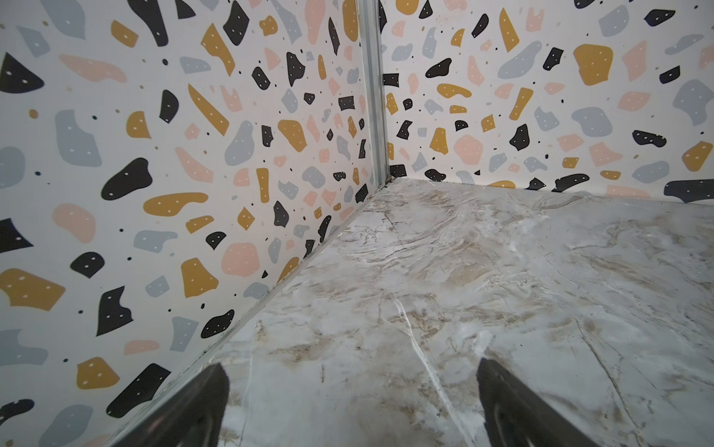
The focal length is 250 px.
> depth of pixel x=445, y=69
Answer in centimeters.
Looks like 50.5 cm.
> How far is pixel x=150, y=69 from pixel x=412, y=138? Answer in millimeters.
Around 480 mm.
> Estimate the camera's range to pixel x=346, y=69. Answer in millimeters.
Somewhere near 512 mm.
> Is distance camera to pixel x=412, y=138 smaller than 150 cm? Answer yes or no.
yes
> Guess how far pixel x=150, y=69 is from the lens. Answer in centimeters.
Maybe 26.5 cm.
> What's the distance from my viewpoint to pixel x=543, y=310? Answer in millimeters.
That's 266 mm.
